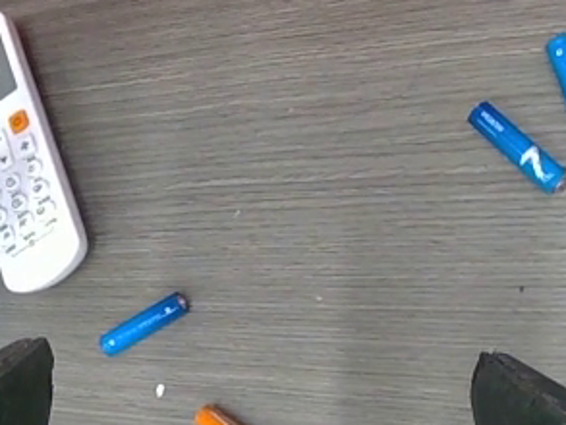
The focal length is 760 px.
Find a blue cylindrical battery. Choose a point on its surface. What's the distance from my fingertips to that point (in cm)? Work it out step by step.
Where the fingertips would meet: pixel (259, 363), depth ≈ 14.9 cm
Blue cylindrical battery: pixel (487, 118), depth ≈ 27.8 cm
Ahead = object depth - fingertip depth = 27.8 - 14.9 = 12.9 cm
Right of the fingertips ≈ 8.2 cm
Down from the fingertips ≈ -7.4 cm
Total distance = √(ahead² + right² + down²) = √(12.9² + 8.2² + (-7.4)²) = 17.0 cm
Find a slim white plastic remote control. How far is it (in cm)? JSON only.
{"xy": [28, 199], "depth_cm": 34.2}
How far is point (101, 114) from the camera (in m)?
0.360
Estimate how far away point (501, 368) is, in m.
0.134
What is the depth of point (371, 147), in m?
0.304
